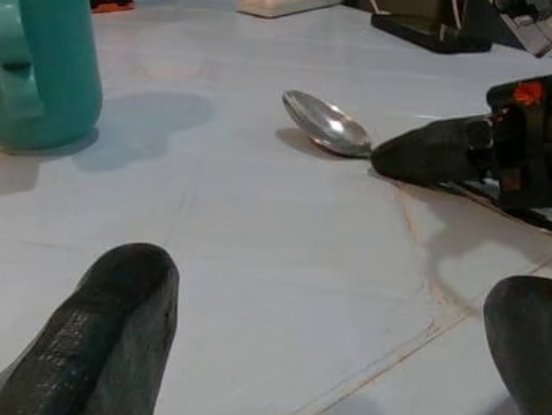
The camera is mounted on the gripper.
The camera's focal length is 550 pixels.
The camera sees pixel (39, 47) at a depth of 276 millimetres.
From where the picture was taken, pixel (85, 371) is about 62 millimetres away.
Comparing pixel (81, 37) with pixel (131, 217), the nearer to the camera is pixel (131, 217).
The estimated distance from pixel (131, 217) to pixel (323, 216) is 91 millimetres.
